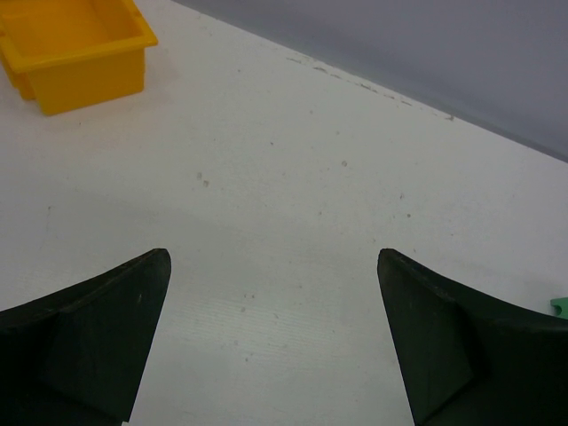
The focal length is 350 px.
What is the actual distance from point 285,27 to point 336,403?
1.624 feet

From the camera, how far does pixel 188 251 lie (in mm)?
341

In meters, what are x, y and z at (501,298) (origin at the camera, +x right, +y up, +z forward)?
(0.287, -0.112, 0.464)

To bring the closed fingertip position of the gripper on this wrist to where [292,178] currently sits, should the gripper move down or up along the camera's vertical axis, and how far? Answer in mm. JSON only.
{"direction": "up", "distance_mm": 68}

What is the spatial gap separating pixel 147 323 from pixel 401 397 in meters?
0.33

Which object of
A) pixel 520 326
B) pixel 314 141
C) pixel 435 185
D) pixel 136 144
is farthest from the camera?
pixel 435 185

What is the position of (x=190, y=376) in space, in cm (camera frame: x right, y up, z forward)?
(-8.7, -14.1, 30.1)

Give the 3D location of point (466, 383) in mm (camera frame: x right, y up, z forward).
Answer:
(41, -39, 79)

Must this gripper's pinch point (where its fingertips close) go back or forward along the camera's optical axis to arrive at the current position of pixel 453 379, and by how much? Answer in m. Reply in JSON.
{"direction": "back", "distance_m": 0.063}

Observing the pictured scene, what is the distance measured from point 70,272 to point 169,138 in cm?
16.7

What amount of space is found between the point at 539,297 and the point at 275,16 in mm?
553

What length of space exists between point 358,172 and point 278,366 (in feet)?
0.84

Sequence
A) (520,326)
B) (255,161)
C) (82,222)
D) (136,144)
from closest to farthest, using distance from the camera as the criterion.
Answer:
(520,326) → (82,222) → (136,144) → (255,161)

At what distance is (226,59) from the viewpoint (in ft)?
1.47

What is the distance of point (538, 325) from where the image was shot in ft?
0.21

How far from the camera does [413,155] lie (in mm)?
502

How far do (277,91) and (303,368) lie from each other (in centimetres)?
33.7

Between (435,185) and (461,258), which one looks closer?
(461,258)

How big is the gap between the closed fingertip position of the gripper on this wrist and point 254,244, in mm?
221

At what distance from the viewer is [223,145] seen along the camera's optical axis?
398mm

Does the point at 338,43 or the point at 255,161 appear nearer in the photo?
the point at 255,161

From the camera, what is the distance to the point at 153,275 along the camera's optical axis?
13.0 centimetres

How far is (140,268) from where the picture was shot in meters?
0.12

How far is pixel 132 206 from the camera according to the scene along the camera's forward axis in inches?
13.32

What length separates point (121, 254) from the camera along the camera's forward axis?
318mm

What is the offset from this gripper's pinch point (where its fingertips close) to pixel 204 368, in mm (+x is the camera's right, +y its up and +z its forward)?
(-68, -112, 159)

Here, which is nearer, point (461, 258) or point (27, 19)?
point (27, 19)
